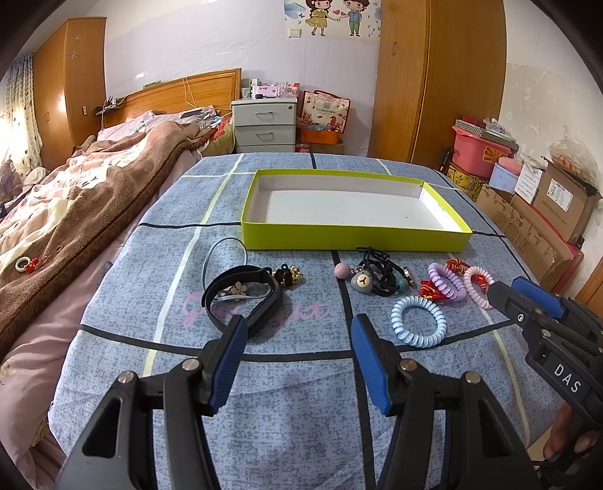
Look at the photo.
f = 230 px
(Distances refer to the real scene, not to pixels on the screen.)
What's the spatial distance between point <383, 349> and point <218, 73>? -> 195.5 centimeters
What depth would a depth sensor at the camera report for point <105, 287>? -> 18.5 centimeters
Which has the larger distance to the camera, point <413, 296> or point <289, 395>? -> point <413, 296>
